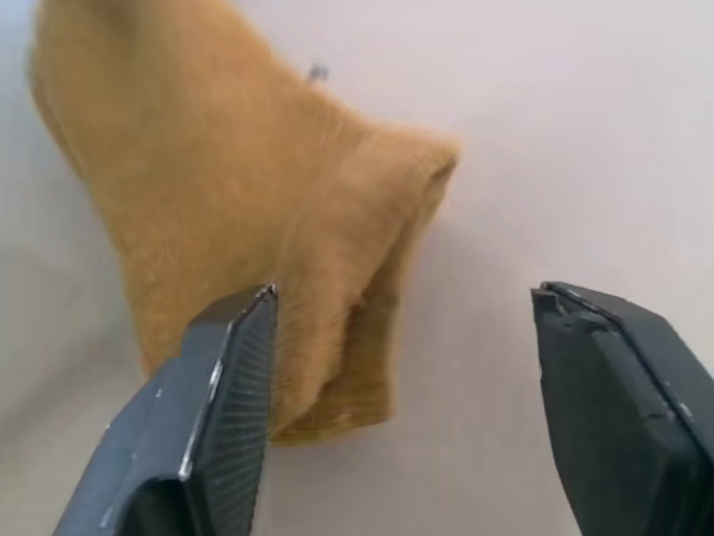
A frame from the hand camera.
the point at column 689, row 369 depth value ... 68mm
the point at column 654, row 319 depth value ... 76mm
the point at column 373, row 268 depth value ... 111mm
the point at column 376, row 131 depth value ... 131mm
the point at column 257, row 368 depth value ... 83mm
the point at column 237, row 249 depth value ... 120mm
